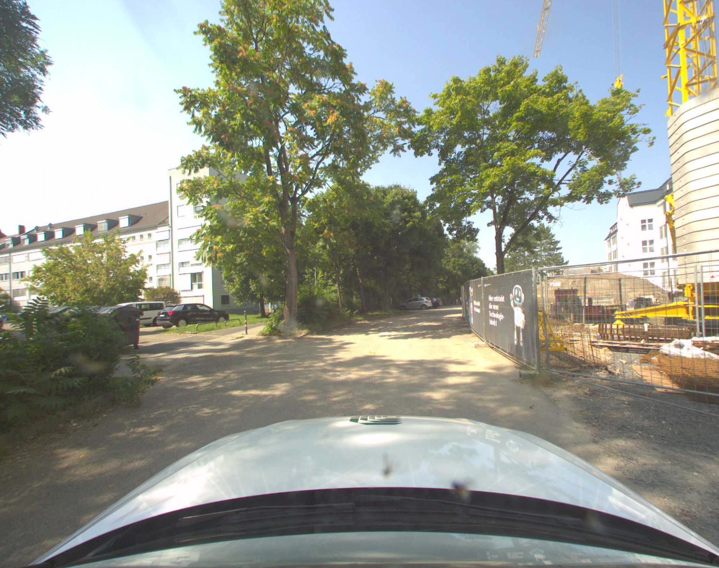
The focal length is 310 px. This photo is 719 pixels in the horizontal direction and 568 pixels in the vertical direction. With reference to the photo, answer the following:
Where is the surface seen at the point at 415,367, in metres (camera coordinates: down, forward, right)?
(1.79, 6.70, 1.22)

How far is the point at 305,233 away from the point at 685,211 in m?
14.6

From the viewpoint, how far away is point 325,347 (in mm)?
9992

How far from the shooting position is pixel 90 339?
4723mm

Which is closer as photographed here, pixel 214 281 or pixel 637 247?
pixel 214 281

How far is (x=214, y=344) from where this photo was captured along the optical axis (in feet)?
37.8

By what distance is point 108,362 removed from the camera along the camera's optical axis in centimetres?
494

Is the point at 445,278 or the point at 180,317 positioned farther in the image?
the point at 445,278

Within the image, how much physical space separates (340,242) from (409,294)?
32.1 metres

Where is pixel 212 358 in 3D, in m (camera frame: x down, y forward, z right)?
(2.03, 8.74, -4.05)

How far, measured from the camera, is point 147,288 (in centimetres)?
3834

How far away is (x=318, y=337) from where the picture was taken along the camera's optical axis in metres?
12.5

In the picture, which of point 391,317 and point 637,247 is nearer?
point 391,317

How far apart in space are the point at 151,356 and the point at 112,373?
4.72m

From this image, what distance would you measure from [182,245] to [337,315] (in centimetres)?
3428

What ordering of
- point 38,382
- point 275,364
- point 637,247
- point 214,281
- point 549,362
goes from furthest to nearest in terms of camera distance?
point 637,247 → point 214,281 → point 275,364 → point 549,362 → point 38,382

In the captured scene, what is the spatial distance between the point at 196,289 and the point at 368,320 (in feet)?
102

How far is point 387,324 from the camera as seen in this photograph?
56.4 ft

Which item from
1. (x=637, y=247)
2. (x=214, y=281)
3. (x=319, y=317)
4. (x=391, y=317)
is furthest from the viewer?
(x=637, y=247)

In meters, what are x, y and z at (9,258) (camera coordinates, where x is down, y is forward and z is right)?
(-4.55, 60.07, -63.74)

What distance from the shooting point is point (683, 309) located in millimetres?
9442

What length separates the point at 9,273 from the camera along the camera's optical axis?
60.3 meters

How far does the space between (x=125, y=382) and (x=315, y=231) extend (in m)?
12.9
